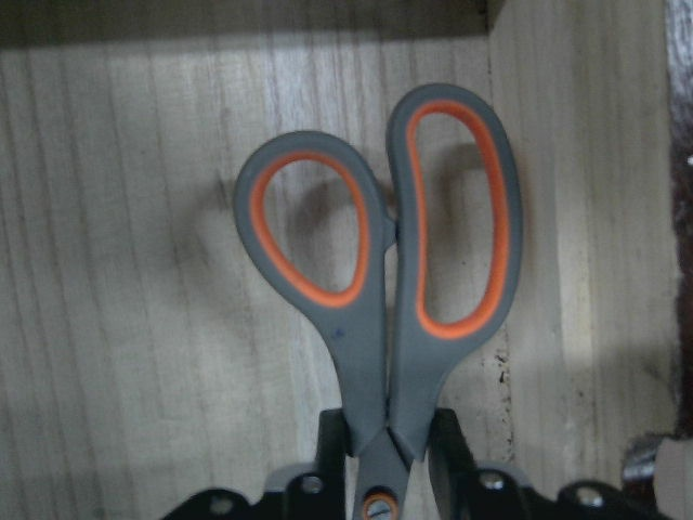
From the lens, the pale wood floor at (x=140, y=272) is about 16.3 cm away.
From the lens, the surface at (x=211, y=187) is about 16.2 cm away.
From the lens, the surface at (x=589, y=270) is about 13.4 cm away.
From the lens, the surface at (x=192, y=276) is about 16.4 cm away.
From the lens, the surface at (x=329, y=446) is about 13.3 cm away.
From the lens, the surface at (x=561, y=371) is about 14.5 cm away.
